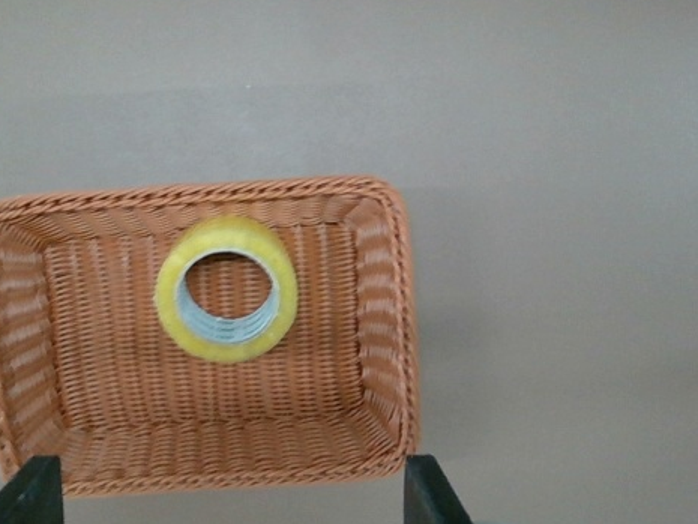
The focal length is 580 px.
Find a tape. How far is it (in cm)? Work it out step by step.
Position in the image: (204, 335)
Endpoints: (226, 216), (226, 362)
Apparent size = 362 − 216 = 146 px
Real size ≈ 11.4 cm
Distance from the camera = focal length × real size / apparent size = 580 × 11.4 / 146 = 45.3 cm
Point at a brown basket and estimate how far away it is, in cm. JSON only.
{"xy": [92, 388], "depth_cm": 49.2}
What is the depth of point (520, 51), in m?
0.476
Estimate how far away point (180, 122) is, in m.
0.478
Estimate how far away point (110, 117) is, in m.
0.478
